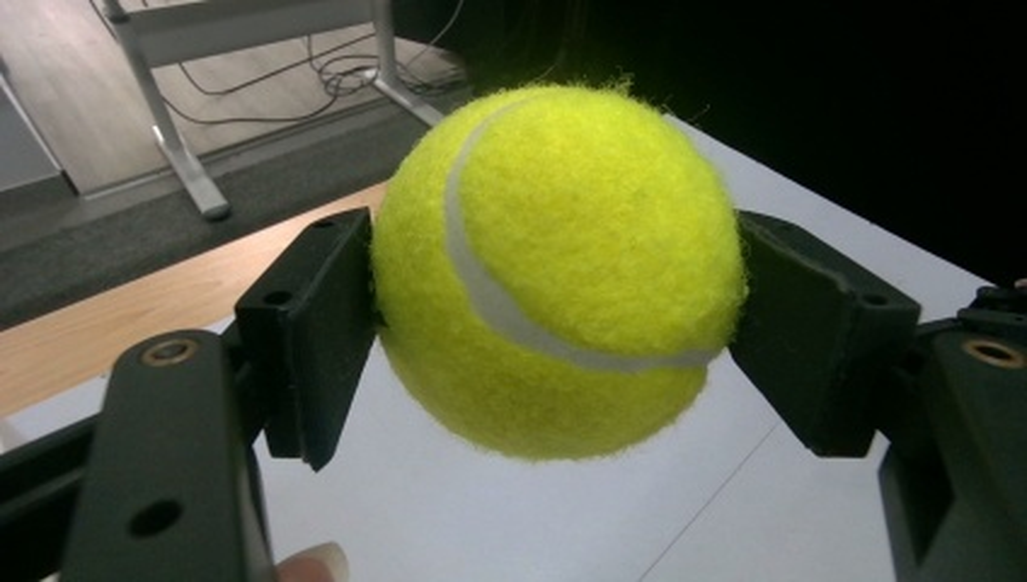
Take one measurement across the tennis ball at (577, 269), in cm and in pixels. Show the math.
Real span ≈ 6.8 cm
Opposite edges: (375, 294), (738, 250)
Span in pixels = √((738 - 375)² + (294 - 250)²) = 366 px
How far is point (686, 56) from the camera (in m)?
1.380
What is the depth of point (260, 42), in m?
1.581
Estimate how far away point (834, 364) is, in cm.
8.0
